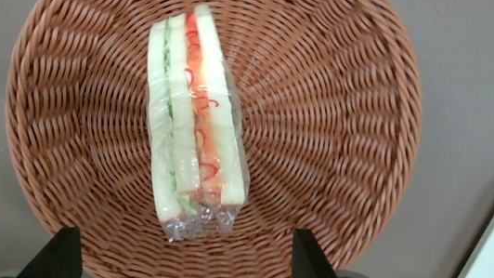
<question>How far does the hand have to reach forward to get level with the sandwich seen at [195, 125] (cm)?</question>
<answer>5</answer>
<question>In the wrist camera image, what side-to-side and up-down translation aligns the tool tip with the sandwich seen at [195, 125] (cm)? Positive means right and up.</question>
<answer>0, 4</answer>
